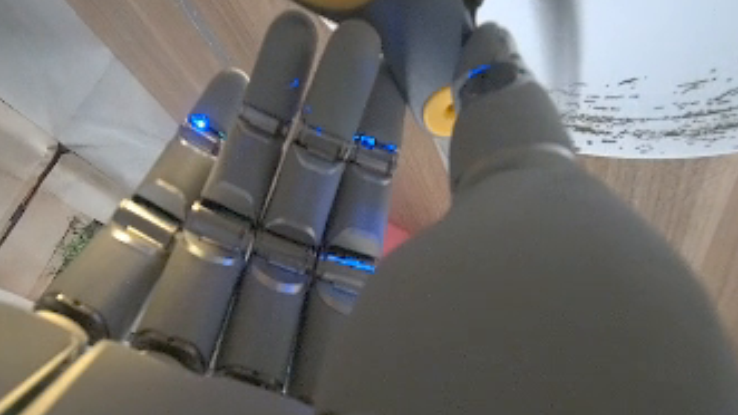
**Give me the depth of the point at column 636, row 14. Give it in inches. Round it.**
~7 in

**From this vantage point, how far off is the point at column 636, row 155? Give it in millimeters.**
~223 mm

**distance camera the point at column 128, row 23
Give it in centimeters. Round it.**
~51 cm

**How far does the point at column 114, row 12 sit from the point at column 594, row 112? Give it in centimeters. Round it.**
~48 cm

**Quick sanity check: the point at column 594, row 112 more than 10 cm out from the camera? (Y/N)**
Y

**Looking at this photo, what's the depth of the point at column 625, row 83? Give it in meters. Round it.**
~0.21 m

